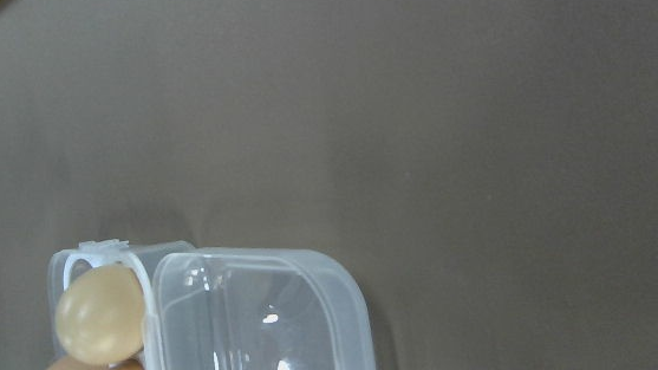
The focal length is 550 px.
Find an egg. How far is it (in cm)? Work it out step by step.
Location: (99, 309)
Edge pixels: (99, 267), (99, 363)
Size in pixels = 363 - 267 = 96 px
True size ≈ 4.0 cm
Distance from the camera = focal length × true size / size in pixels = 550 × 4.0 / 96 = 22.9 cm
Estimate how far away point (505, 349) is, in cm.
16.1
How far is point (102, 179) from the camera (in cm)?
33.1
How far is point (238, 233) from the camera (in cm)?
24.3
